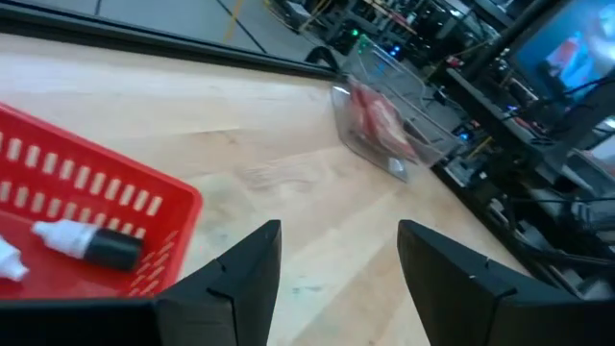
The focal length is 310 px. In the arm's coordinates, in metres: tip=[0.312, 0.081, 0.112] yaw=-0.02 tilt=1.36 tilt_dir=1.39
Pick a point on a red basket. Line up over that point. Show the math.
Red basket: at (71, 181)
Where the gripper would land: below the image
Gap right in the image ≈ -0.096 m
Gap up in the image ≈ 0.042 m
Image right, in the arm's axes = (cos(yaw), sin(yaw)) = (cos(-0.02), sin(-0.02)) = (1.000, -0.020)
Image up, in the arm's axes = (-sin(yaw), cos(yaw)) = (0.020, 1.000)
Move = gap right × image right + gap up × image up = -0.096 × (1.000, -0.020) + 0.042 × (0.020, 1.000) = (-0.095, 0.044) m
Goal = tip + move = (0.312, 0.081) + (-0.095, 0.044) = (0.217, 0.125) m
Length of the move = √((-0.095)² + 0.044²) = 0.105 m
Lined up to begin with (within 0.02 m)? 0.105 ≥ 0.02, so no
